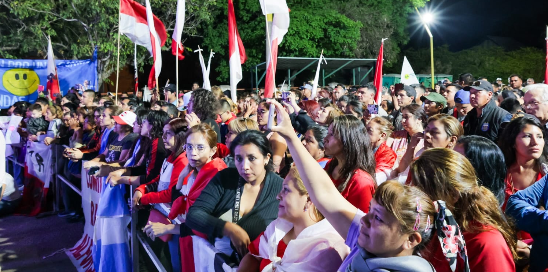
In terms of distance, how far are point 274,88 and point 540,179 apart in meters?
2.94

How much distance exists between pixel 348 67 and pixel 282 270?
2322 cm

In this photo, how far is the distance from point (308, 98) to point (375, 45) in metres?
17.8

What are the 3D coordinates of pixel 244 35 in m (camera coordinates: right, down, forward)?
(-1.56, -5.27, 24.76)

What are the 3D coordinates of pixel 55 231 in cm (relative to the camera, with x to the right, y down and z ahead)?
(-342, 150, 734)

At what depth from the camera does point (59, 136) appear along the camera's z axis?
851 centimetres

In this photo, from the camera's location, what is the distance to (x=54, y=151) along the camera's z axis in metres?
8.23

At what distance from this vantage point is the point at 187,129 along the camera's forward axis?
470cm

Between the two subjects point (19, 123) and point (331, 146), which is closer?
point (331, 146)

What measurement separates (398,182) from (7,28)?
20.2 m

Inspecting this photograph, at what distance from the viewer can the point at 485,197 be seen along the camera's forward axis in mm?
2229

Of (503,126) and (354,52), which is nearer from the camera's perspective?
(503,126)

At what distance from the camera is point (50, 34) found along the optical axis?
17.6m

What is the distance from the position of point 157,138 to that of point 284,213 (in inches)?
127

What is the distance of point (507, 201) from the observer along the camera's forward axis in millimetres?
2884

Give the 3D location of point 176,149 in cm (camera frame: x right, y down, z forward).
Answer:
(-95, 13, 460)

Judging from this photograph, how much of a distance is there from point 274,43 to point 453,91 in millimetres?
3247

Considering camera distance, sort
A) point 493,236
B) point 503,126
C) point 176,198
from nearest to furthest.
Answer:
point 493,236, point 176,198, point 503,126

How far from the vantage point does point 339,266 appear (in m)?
2.14

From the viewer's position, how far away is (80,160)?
7072 millimetres

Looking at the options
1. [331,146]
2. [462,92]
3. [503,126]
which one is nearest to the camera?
[331,146]

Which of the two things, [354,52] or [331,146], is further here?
[354,52]

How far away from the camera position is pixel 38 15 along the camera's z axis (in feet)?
57.5
